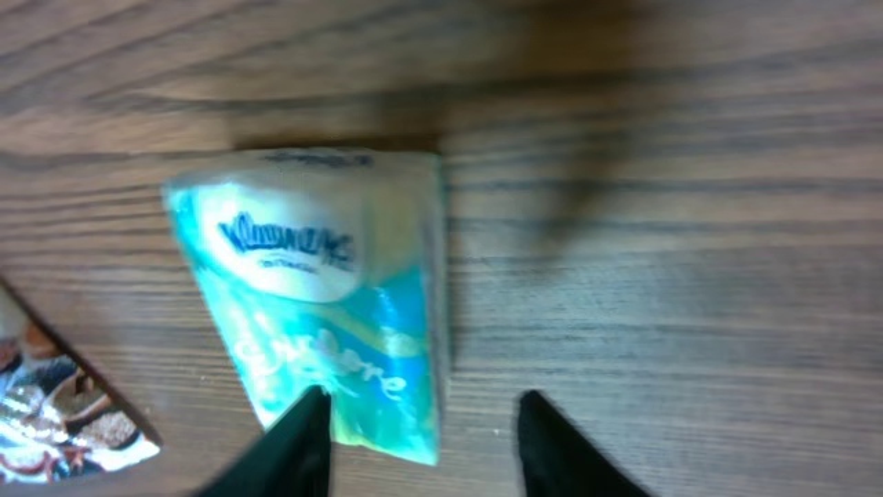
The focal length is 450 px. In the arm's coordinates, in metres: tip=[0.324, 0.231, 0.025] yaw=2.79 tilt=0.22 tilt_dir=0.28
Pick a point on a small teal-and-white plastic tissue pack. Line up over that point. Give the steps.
Small teal-and-white plastic tissue pack: pixel (324, 297)
Going straight down, the gripper lands at: (458, 315)
Gap right in the picture: about -0.025 m
Gap up in the picture: about 0.021 m
Picture right, in the arm's axes = (cos(yaw), sin(yaw)) = (cos(2.79), sin(2.79)) = (-0.939, 0.344)
Picture up, in the arm's axes = (-sin(yaw), cos(yaw)) = (-0.344, -0.939)
Move = gap right * picture right + gap up * picture up = -0.025 * (-0.939, 0.344) + 0.021 * (-0.344, -0.939) = (0.016, -0.028) m
Goal = tip + move = (0.324, 0.231) + (0.016, -0.028) = (0.340, 0.203) m
Distance to move = sqrt(0.016^2 + (-0.028)^2) = 0.032 m
Lined up to begin with (within 0.02 m)? 0.032 >= 0.02, so no
